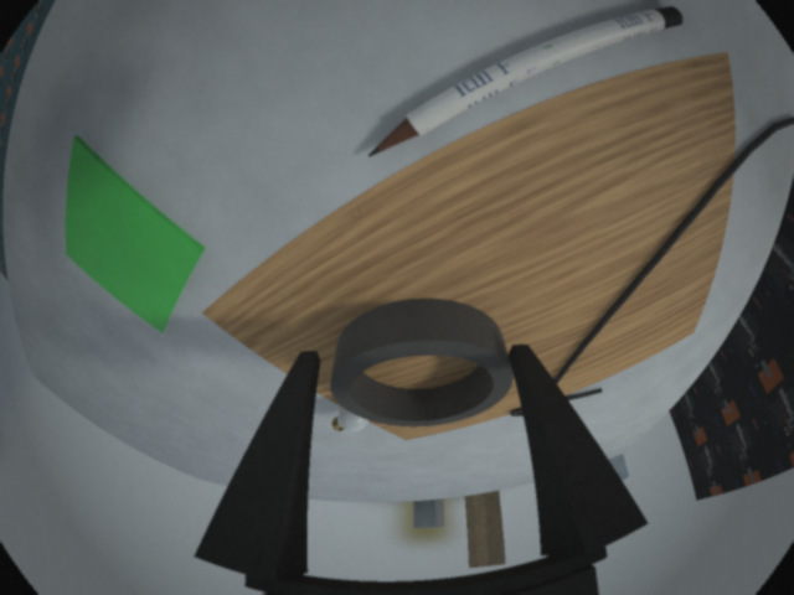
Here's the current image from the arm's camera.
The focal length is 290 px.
From the TCP, which is closer: the tile or the pen?
[a] the pen
[b] the tile
[a] the pen

From the wrist camera, does pixel 485,428 show up left or right of the gripper?
[a] left
[b] right
[b] right

Is the gap between the fingertips and pixel 449,115 smaller than 5 cm?
[a] Yes
[b] No
[b] No

